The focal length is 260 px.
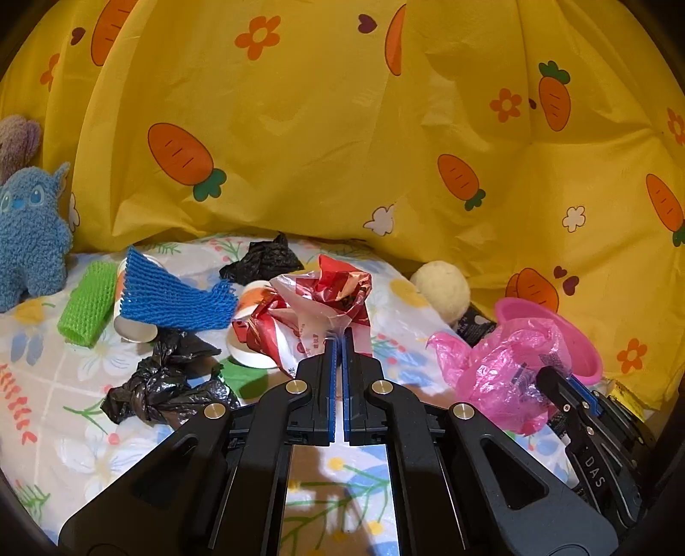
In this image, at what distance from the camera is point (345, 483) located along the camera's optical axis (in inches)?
6.37

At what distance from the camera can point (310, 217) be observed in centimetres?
42.7

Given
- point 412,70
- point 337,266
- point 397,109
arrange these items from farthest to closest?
point 412,70
point 397,109
point 337,266

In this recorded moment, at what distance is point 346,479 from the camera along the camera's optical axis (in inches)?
6.53

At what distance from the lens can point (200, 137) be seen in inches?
13.14

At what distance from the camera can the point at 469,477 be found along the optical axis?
0.142ft

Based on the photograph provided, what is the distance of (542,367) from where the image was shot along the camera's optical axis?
0.133 meters

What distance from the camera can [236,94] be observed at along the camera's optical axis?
305 millimetres

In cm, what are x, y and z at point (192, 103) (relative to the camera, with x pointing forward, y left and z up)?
(29.4, 22.8, 26.4)

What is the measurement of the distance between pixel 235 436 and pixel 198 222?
1.412ft

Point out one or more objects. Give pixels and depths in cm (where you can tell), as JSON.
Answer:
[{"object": "blue plush toy", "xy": [30, 240]}, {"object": "yellow carrot-print cloth", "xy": [343, 128], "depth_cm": 32.4}]

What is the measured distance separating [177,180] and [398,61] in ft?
1.279

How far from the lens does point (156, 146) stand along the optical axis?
29.8cm

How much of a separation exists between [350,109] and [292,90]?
8.7cm

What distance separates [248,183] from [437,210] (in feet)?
1.365

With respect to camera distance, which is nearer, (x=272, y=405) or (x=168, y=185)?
(x=272, y=405)

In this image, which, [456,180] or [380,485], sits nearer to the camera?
[380,485]

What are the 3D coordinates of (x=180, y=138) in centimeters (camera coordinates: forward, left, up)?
(31.8, 25.3, 21.4)
